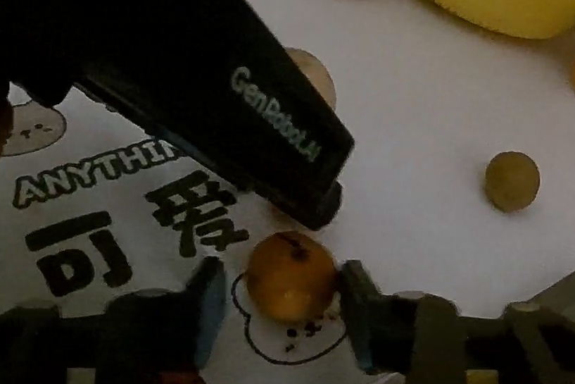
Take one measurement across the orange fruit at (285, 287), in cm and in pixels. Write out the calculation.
Real span: about 2.9 cm
Edge pixels: (265, 319), (315, 240)
Span in pixels = sqrt((315 - 265)^2 + (319 - 240)^2) = 93 px
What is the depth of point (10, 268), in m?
0.156
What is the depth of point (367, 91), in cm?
27.9
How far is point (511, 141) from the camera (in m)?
0.275
